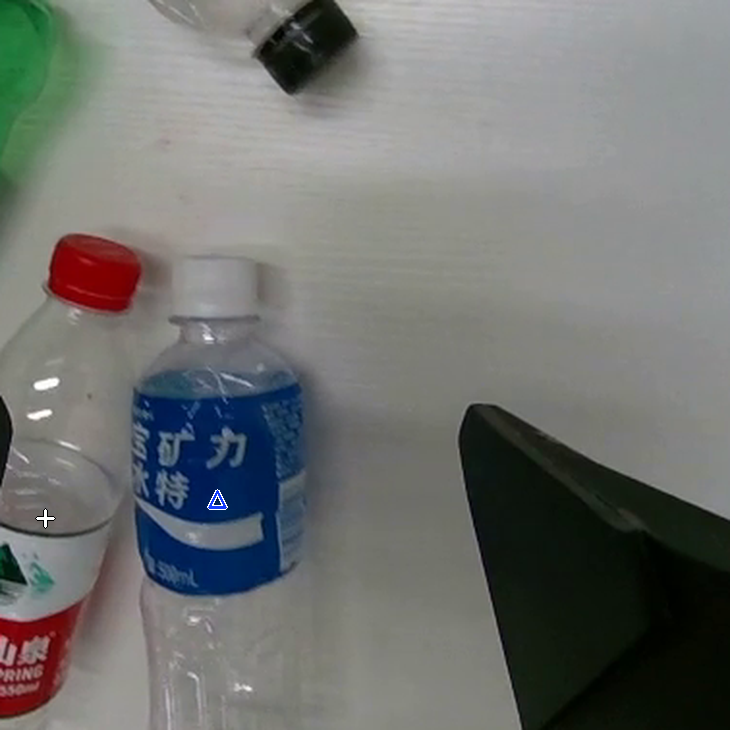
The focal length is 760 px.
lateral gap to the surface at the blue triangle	left 1.0 cm
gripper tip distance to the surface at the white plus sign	15.8 cm
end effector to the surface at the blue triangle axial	3.6 cm
